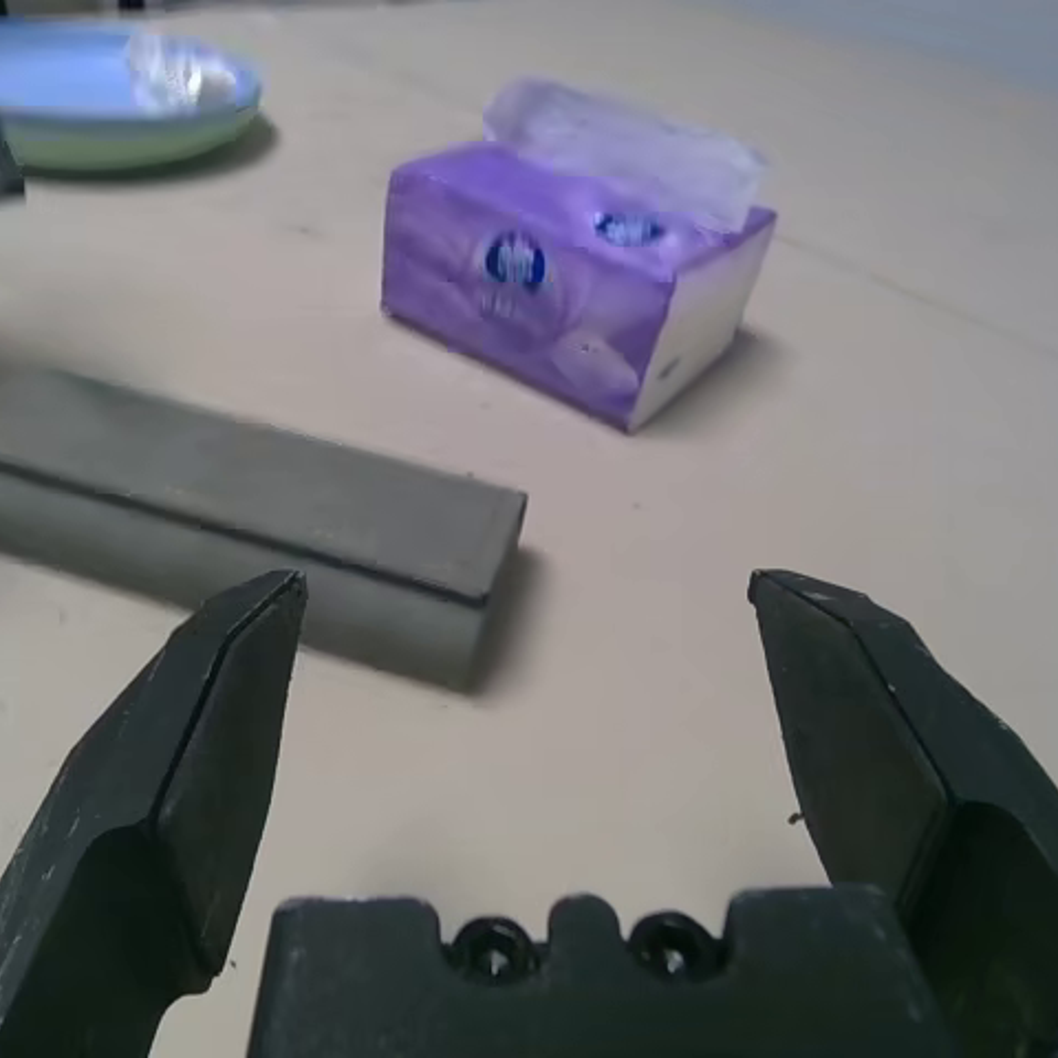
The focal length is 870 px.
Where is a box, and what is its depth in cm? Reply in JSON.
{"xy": [587, 292], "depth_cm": 29.1}
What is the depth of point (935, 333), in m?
0.404
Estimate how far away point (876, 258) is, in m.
0.470
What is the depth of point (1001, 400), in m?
0.363
